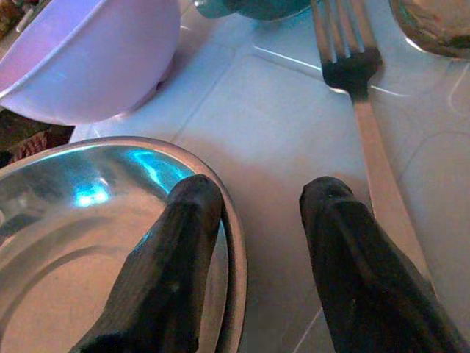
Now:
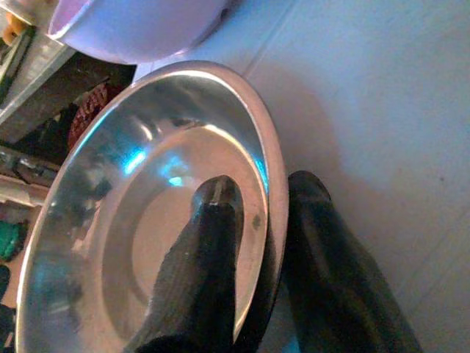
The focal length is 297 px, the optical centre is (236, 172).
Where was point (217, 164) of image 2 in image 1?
hidden
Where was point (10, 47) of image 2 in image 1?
out of view
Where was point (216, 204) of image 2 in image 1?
on the gripper
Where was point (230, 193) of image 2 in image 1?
on the gripper
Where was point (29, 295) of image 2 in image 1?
out of view
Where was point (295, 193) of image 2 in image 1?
on the gripper
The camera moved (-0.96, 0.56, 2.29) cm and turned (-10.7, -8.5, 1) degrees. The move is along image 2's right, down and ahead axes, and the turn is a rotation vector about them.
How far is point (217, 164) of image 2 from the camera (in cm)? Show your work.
Match in image 1: hidden, so can't triangulate
Depth ≈ 13.9 cm
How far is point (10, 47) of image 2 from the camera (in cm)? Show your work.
Match in image 1: out of view, so can't triangulate
Depth ≈ 87.1 cm
